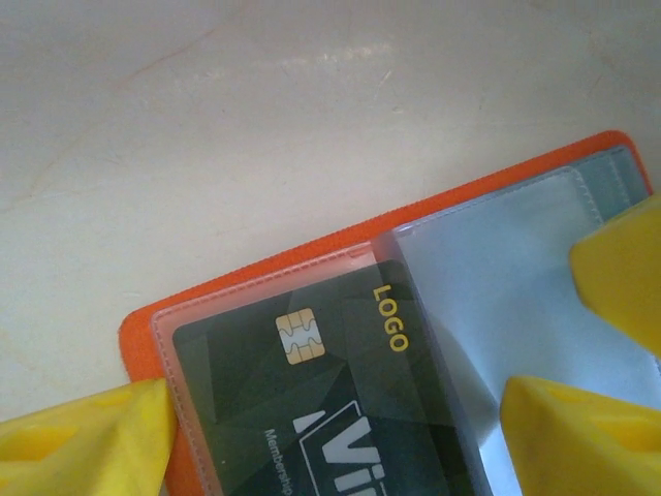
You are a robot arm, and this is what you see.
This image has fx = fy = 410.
Pointing the fingers straight at the orange card holder @ (258, 279) calls for a shift of 2.0 cm left and 2.1 cm up.
The fingertips would come level with the orange card holder @ (258, 279) after a forward move of 1.9 cm.
Aligning the claw with the dark card @ (311, 381) in the gripper frame takes 0.6 cm left and 0.3 cm up.
